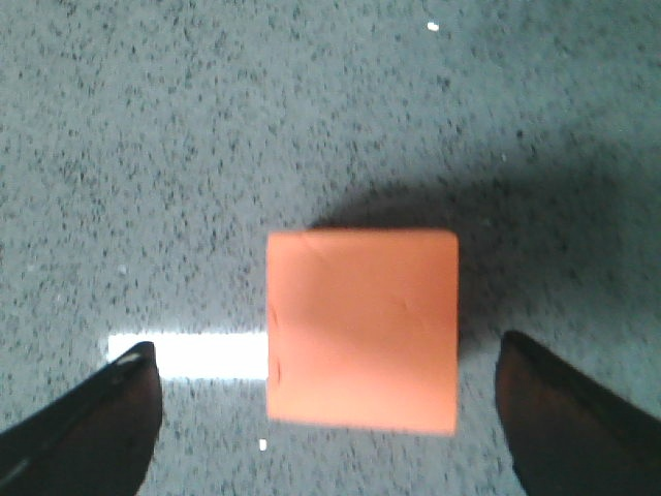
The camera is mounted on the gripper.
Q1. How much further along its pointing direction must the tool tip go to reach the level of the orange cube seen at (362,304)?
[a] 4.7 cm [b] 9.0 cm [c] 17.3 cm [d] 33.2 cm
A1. a

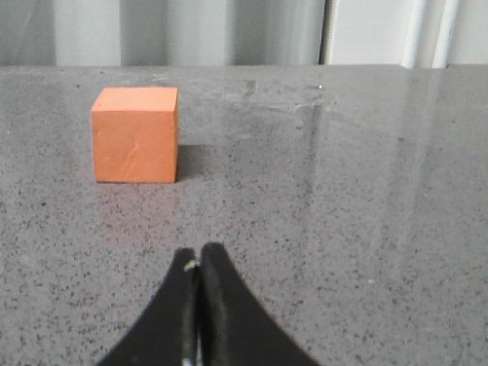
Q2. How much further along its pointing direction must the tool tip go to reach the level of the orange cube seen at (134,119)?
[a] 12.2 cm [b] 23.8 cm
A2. b

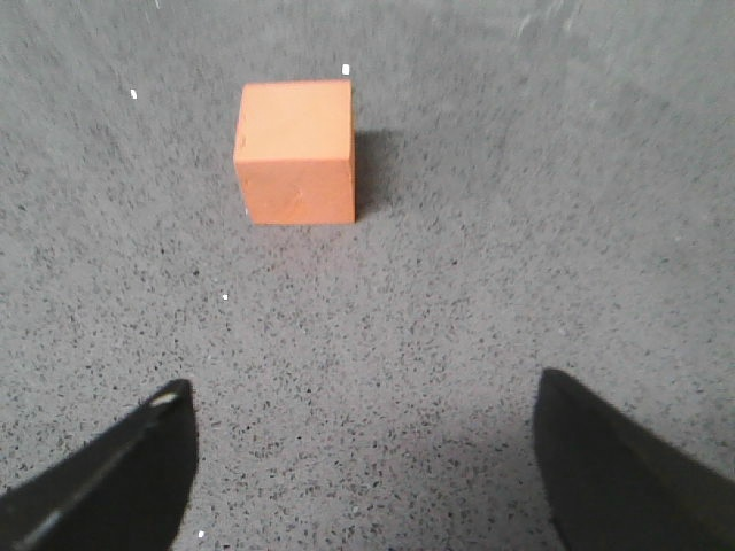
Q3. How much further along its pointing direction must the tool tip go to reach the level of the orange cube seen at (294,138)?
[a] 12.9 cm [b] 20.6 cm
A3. b

